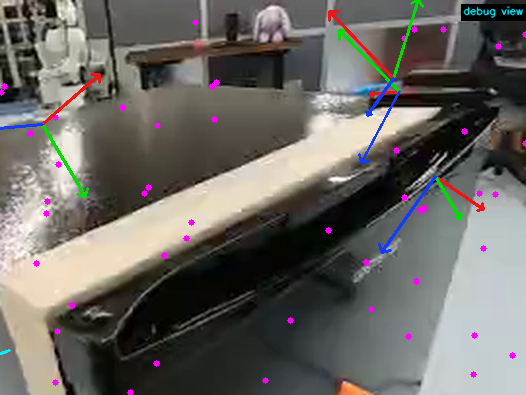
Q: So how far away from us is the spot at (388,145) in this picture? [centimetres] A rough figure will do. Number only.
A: 40
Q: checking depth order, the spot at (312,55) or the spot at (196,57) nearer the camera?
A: spot at (196,57)
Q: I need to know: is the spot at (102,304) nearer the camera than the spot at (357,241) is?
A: Yes
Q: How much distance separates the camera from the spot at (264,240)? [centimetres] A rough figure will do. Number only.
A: 26
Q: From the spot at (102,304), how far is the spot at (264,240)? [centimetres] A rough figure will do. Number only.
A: 10
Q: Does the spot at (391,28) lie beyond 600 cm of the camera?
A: No
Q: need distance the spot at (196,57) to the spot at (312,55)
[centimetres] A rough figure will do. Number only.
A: 106
